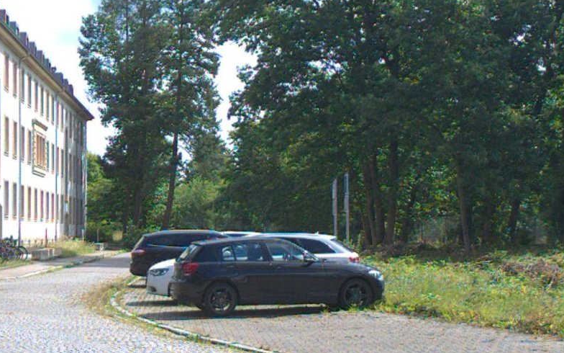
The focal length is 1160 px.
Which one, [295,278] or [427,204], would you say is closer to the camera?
[295,278]

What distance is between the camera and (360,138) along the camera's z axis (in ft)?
220

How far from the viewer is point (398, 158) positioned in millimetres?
69224

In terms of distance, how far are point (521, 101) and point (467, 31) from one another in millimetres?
5599

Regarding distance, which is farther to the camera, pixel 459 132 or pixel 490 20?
pixel 490 20

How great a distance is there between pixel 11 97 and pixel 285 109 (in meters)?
16.1

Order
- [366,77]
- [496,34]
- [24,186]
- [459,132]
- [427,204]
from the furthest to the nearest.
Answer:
[427,204] → [24,186] → [366,77] → [496,34] → [459,132]

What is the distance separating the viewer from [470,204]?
71300 mm

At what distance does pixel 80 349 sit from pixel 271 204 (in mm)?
56301

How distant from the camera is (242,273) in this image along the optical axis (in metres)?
22.4

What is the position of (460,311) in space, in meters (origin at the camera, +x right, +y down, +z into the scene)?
(3.17, 2.30, 21.11)

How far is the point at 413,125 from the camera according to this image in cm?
5935

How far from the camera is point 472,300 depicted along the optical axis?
2171cm

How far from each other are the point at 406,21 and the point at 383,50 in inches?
537

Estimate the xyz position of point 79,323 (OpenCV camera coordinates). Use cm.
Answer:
(-341, 236, 1936)

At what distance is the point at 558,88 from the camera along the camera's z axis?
71.3 metres

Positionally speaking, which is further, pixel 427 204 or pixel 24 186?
pixel 427 204

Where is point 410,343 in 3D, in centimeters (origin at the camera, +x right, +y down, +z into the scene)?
(182, 228, 1676)

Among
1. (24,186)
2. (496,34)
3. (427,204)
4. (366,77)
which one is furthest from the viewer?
(427,204)

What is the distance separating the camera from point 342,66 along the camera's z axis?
228ft

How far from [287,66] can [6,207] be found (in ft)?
58.7

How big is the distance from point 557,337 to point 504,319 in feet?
7.77

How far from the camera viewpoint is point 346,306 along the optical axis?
23.3m
